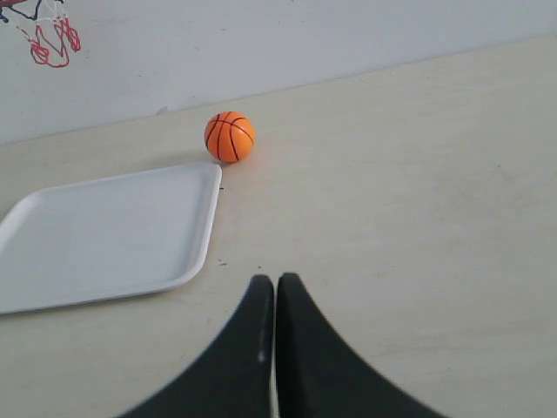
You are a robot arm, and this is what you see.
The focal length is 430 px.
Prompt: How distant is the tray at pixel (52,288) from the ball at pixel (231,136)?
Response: The vector from the ball at pixel (231,136) to the tray at pixel (52,288) has a length of 23.9 centimeters.

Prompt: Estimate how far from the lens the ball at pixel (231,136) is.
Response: From the viewpoint of this photo, the ball at pixel (231,136) is 49.9 centimeters away.

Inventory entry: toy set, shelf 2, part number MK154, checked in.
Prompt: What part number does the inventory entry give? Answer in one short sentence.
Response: The part number is MK154.

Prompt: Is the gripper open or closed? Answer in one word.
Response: Closed

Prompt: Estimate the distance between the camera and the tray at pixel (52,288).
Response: The tray at pixel (52,288) sits 40.6 centimeters from the camera.

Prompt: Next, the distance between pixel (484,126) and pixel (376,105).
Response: The Euclidean distance from pixel (484,126) to pixel (376,105) measures 14.0 centimeters.

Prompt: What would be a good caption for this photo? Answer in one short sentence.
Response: A toy basketball sits beside a white tray on a pale wooden tabletop.

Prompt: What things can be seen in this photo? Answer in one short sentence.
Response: There is a white tray, a small orange ball with black lines, part of a red net, and dark gripper fingers over a light wooden surface.

